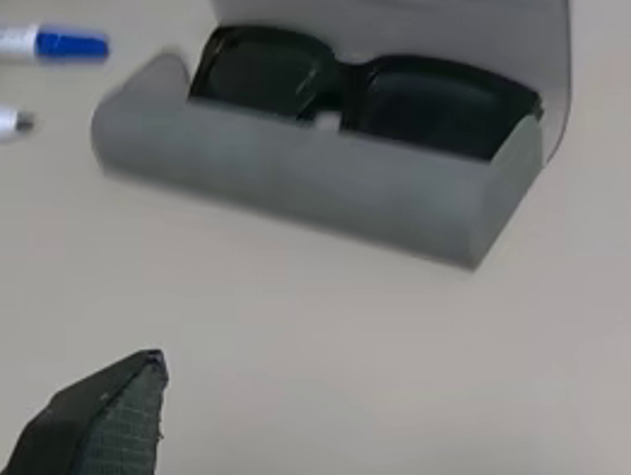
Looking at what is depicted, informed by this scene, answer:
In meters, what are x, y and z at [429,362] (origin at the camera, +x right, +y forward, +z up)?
(0.034, 0.277, -0.037)

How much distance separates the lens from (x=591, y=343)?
272mm

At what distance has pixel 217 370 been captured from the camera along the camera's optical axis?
28.9 centimetres

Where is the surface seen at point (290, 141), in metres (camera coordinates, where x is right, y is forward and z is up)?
(-0.008, 0.325, 0.032)

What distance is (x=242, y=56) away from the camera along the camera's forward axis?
0.377m

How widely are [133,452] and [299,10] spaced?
0.937 ft

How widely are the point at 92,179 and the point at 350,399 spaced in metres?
0.157

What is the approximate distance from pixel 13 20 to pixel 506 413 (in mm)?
344

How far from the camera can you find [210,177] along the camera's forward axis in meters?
0.337

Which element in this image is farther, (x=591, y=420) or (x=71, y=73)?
(x=71, y=73)

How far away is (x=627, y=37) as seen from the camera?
389mm

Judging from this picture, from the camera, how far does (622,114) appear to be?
0.350 metres

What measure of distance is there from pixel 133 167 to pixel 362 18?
102 mm

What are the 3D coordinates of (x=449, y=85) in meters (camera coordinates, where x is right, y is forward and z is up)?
(0.047, 0.335, 0.053)

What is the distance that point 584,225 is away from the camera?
310 mm

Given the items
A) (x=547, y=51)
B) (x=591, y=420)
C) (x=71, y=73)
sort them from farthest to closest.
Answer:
(x=71, y=73), (x=547, y=51), (x=591, y=420)

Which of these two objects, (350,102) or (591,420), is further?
(350,102)

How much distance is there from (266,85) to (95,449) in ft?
0.889

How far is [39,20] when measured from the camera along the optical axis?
0.483m

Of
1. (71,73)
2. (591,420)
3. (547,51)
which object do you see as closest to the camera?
(591,420)

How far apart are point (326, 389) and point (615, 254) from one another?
0.103 meters

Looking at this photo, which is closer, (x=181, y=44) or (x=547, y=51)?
(x=547, y=51)

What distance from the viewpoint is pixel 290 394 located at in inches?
10.88
